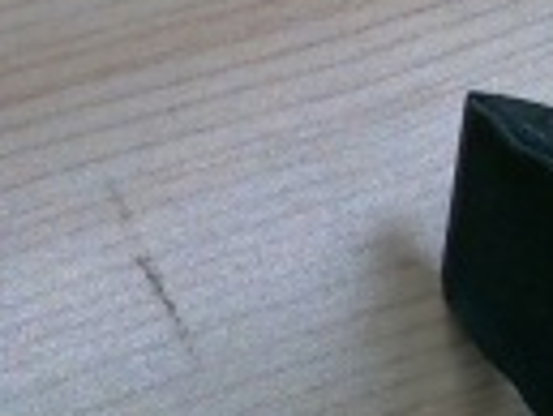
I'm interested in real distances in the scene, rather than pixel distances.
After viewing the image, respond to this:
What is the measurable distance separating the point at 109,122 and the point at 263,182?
0.066 ft

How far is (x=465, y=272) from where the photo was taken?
0.104 metres

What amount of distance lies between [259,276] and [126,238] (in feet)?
0.052

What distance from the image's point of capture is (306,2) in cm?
12.7

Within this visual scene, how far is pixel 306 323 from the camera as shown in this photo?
0.110 meters

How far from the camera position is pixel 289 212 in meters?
0.115

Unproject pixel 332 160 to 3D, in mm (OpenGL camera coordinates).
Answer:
(6, 6, -118)

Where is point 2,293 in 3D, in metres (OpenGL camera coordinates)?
(-0.031, -0.010, -0.104)

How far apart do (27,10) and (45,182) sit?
2.5 cm

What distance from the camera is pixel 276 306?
0.360 ft

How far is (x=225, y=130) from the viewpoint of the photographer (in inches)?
4.61

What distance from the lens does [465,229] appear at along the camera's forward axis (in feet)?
0.321

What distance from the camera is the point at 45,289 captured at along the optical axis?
4.13 inches

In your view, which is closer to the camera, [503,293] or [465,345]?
[503,293]

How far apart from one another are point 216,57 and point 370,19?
0.022m

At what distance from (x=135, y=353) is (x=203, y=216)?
18mm

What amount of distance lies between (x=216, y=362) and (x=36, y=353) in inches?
0.78

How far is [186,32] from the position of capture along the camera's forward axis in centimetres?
12.1

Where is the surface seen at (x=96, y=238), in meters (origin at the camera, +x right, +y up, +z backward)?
(-0.021, -0.004, -0.108)
